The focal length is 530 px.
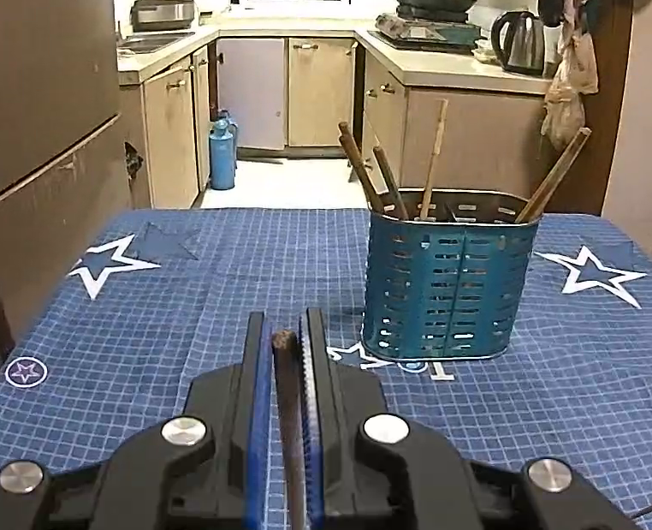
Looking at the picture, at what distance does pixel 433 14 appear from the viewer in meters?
1.960

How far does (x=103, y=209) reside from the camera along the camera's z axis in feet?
3.486

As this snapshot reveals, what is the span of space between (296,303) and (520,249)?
0.241 metres

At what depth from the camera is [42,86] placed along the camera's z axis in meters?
0.766

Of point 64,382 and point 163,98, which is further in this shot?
point 163,98

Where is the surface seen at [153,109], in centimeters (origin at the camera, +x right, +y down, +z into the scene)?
(-56.7, -50.8, 161.5)

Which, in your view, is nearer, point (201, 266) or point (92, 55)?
point (201, 266)

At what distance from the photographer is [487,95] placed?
1.516m

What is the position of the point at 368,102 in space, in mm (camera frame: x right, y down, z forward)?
(208, -766, 2412)

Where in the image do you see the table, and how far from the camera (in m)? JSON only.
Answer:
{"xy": [583, 408], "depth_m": 0.417}

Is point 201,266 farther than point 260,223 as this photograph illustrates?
No

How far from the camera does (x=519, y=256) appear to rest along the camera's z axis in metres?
0.436

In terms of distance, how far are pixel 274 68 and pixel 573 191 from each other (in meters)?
1.901

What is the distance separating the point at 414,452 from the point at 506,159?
169.8 centimetres

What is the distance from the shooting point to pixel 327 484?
0.075 m

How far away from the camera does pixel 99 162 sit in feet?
3.374

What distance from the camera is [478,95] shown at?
1.515m

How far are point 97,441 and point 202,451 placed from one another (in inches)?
13.95
